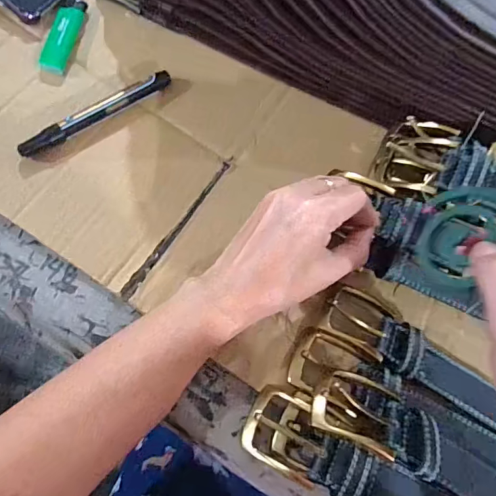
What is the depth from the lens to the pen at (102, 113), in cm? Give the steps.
Opposite edges: (18, 154), (170, 75)
Physical size parallel to the image plane ≈ 14.5 cm
Size in the image = √((170 - 18)² + (154 - 75)²) = 171 px
Focal length ≈ 420 px
Distance from the camera = focal length · physical size / size in the image = 420 · 14.5 / 171 = 35.6 cm
